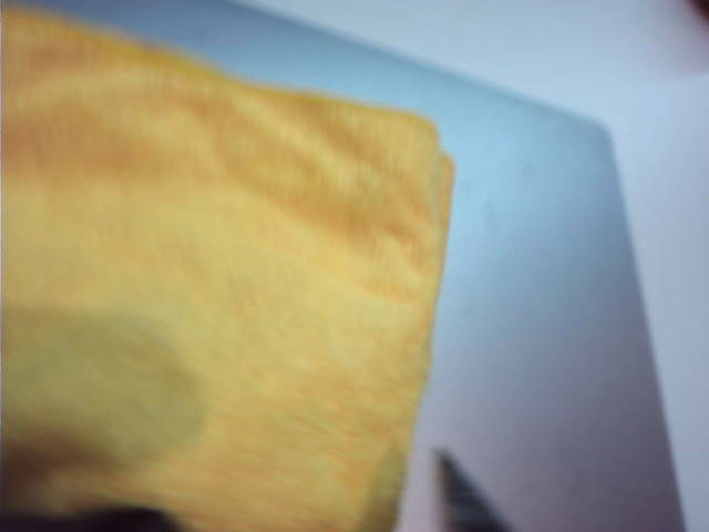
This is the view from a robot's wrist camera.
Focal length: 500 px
Prompt: Which one is less deep in the scene, point (34, 244) or point (600, 466)? Answer in JSON.
Response: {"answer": "point (34, 244)"}

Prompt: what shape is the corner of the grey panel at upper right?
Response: It's a slightly rounded corner.

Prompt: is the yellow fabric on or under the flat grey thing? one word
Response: On

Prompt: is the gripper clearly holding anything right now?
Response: No, nothing is clearly held in the gripper.

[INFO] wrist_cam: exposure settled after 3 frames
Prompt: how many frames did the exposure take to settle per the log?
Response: 3 frames

Prompt: Taking 10 centimeters as the threshold, is the rag @ (223, 278) beyond it from the camera? Answer in JSON.
Response: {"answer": true}

